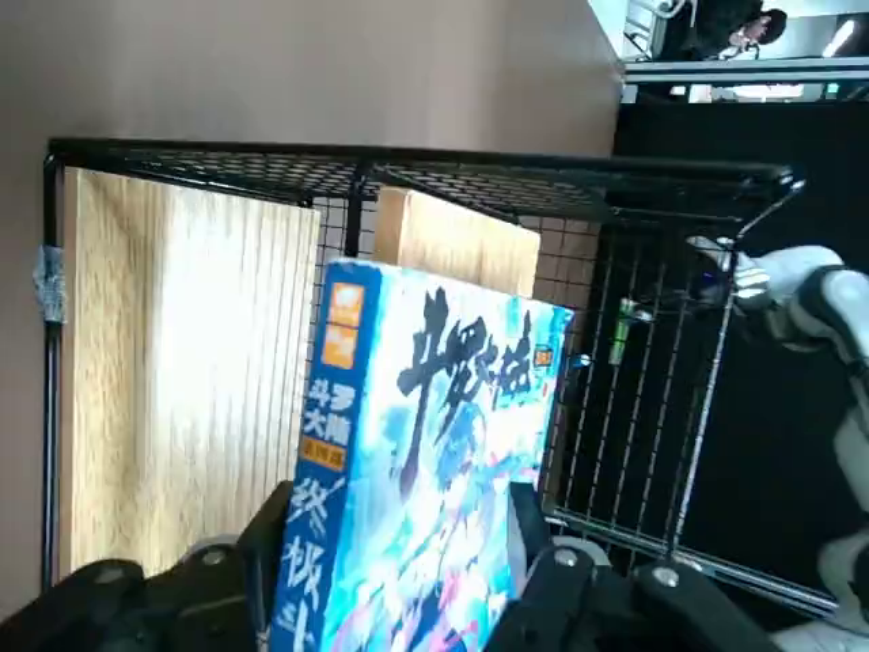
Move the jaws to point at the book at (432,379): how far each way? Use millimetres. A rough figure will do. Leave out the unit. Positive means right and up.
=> [7, 40]
